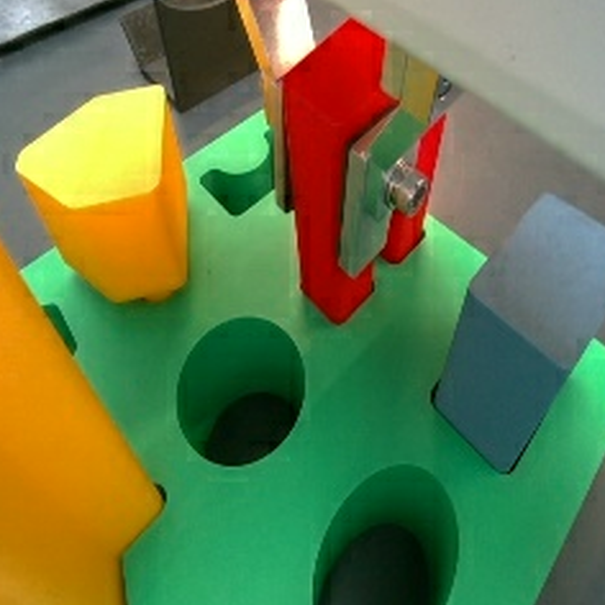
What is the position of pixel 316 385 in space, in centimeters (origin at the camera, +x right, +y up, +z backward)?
(0.6, -2.5, -16.4)

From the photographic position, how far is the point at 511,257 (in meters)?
0.13

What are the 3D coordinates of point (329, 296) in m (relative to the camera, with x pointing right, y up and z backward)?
(0.012, 0.002, -0.172)

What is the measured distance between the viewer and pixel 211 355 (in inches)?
7.25

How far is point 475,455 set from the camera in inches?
5.83

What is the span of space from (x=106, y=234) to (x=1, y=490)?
0.09 m

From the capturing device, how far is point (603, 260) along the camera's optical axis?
0.410ft

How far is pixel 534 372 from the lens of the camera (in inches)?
4.54

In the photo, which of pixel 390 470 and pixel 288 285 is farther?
pixel 288 285

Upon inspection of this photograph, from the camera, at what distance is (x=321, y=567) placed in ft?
0.48

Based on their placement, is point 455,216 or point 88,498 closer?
point 88,498

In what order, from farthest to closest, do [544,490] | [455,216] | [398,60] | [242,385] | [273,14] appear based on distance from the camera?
[455,216] > [242,385] > [544,490] > [273,14] > [398,60]

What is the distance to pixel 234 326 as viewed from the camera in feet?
0.60

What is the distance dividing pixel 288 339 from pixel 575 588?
145 mm

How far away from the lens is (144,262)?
16.4cm

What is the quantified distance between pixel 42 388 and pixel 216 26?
0.33m

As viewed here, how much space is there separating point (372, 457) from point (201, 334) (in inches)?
3.26

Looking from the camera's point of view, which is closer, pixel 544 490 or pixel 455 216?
pixel 544 490

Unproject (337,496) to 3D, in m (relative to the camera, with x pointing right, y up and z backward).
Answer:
(0.012, -0.051, -0.141)

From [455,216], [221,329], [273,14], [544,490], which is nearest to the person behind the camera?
[273,14]

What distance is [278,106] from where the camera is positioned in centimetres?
12.8

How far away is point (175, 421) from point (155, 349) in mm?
30

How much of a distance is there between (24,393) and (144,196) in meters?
0.08
